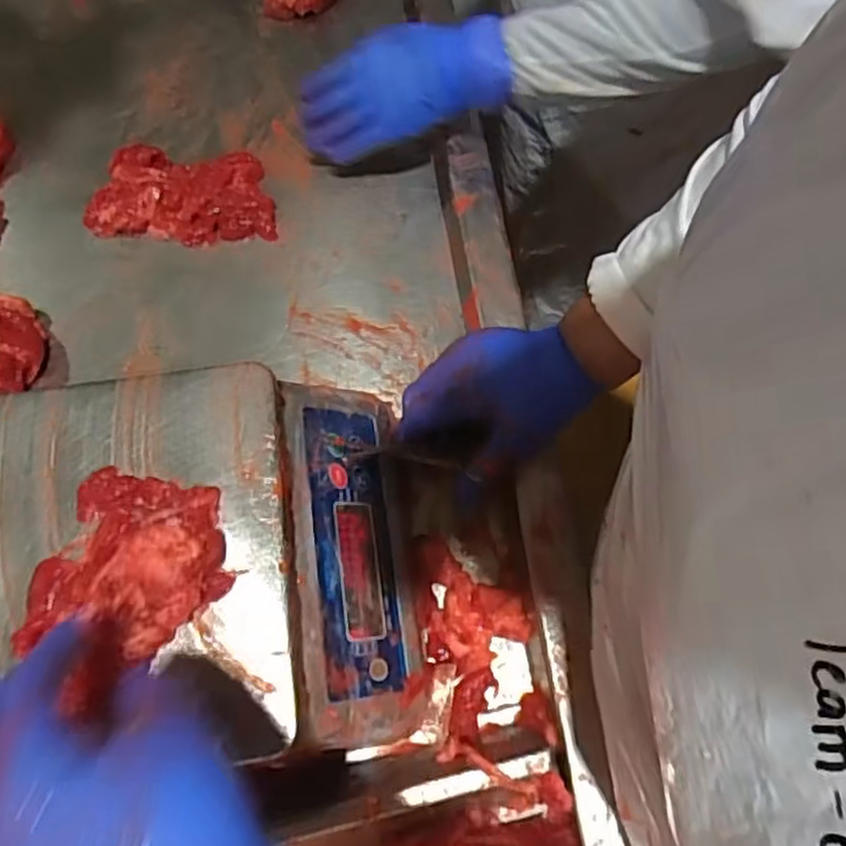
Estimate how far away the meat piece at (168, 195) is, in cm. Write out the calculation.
Endpoints: (86, 206), (277, 218)
Real size ≈ 17.0 cm
Apparent size = sqrt((277 - 86)^2 + (218 - 206)^2) = 191 px
Focal length ≈ 690 px
Distance = focal length * real size / apparent size = 690 * 17.0 / 191 = 61.4 cm
